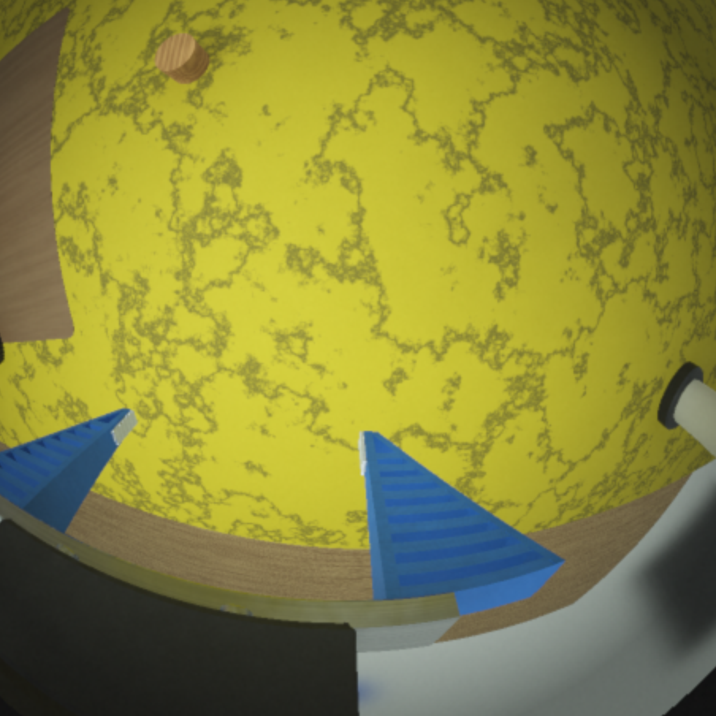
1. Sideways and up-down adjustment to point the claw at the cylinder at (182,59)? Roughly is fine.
0.06 meters to the left, then 0.17 meters up
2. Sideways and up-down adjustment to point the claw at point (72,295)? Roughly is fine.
0.19 meters to the left, then 0.02 meters up
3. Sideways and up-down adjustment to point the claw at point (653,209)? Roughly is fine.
0.31 meters to the right, then 0.10 meters up
